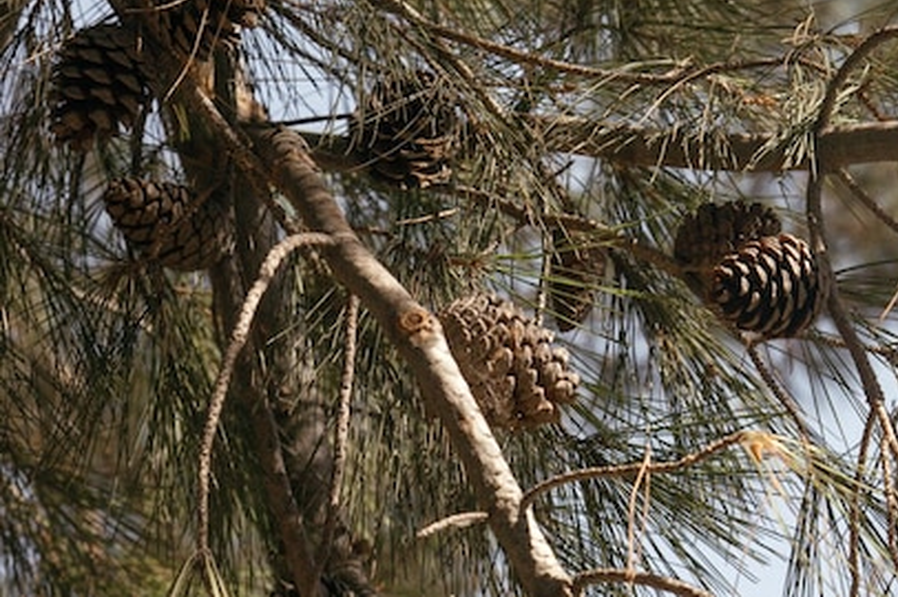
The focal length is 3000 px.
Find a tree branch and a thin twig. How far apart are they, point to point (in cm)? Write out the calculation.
Tree branch: pixel (224, 392), depth ~ 132.0 cm
Thin twig: pixel (527, 56), depth ~ 162.2 cm
Offset across the image ~ 19.5 cm
Depth offset = 162.2 - 132.0 = 30.2 cm
Total distance = sqrt(offset across the image**2 + depth offset**2) = sqrt(19.5**2 + 30.2**2) = 35.9 cm
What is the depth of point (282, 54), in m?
1.701
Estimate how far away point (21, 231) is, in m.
1.791
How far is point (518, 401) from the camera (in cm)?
147.6
